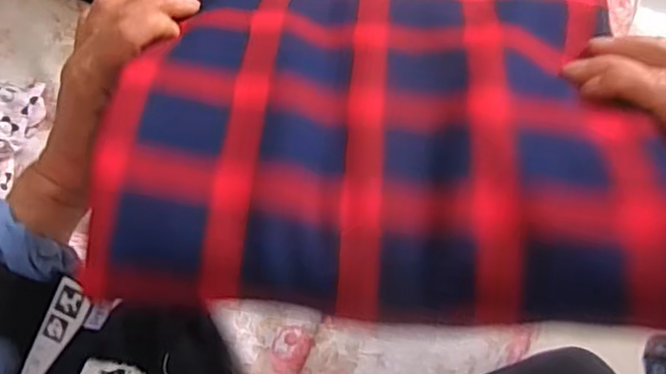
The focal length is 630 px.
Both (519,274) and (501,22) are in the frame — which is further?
(501,22)

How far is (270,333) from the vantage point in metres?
0.58

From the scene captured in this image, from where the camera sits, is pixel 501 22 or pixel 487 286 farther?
pixel 501 22

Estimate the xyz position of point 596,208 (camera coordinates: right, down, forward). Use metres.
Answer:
(0.113, 0.008, 0.280)

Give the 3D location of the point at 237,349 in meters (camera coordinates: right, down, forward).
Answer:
(-0.087, 0.144, 0.574)

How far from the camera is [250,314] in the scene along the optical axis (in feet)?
1.92

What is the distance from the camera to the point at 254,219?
28.7cm

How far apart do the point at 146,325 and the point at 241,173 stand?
0.937 feet

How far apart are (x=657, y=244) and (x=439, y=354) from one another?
34.5cm

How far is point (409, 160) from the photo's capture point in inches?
11.77

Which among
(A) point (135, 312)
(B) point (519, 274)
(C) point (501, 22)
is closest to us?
(B) point (519, 274)

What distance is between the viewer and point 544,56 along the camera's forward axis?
0.36 metres

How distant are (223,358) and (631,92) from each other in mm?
401

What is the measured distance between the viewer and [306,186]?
295 mm

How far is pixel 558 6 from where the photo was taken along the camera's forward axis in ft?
1.22

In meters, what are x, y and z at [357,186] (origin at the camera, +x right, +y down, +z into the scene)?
(0.011, -0.001, 0.294)

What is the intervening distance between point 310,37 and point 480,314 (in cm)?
17.4

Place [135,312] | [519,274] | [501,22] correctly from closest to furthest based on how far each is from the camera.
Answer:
[519,274], [501,22], [135,312]

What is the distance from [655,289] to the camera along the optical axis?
27.9 cm

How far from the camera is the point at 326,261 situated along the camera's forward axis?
282 millimetres

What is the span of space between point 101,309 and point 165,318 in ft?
0.58

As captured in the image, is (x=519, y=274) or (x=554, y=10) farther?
(x=554, y=10)

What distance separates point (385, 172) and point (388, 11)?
0.407 feet
